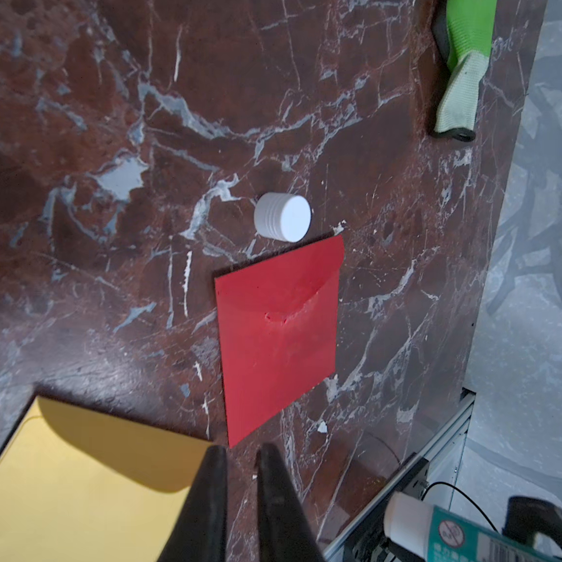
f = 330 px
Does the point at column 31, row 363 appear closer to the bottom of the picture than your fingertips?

no

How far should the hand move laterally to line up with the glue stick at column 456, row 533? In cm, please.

right: 9.6 cm

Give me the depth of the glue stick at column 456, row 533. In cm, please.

14.8 cm

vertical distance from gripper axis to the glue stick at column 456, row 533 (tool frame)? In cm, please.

down: 7.6 cm

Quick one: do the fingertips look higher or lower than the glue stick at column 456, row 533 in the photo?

higher

